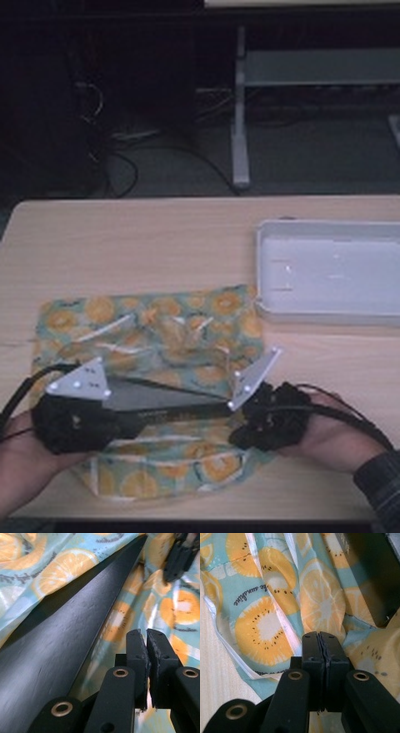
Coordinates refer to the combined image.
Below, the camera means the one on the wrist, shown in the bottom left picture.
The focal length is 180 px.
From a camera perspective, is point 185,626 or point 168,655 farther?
point 185,626

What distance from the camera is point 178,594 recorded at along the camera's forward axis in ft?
0.655

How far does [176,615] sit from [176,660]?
0.131 m

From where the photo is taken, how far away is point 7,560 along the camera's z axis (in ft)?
0.685

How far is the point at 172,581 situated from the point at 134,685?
0.172 metres

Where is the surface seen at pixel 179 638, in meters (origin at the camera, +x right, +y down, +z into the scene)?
(0.082, 0.006, 0.176)

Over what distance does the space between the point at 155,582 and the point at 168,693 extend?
14.7 centimetres

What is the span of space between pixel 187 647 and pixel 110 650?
3.09 inches

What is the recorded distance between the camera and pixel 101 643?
17.4cm

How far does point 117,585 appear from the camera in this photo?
155 millimetres

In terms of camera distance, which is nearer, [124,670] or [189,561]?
[124,670]

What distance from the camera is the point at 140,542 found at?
17.8cm

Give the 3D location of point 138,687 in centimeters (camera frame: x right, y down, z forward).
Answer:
(1.7, 2.4, 7.6)

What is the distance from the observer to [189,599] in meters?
0.197

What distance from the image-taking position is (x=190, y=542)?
0.167m

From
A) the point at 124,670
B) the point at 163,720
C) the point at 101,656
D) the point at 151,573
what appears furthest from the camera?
the point at 151,573

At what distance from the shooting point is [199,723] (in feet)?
0.150

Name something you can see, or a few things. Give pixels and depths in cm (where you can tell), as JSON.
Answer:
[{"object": "cloth", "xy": [176, 611], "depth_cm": 19.0}, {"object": "box", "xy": [55, 654]}]
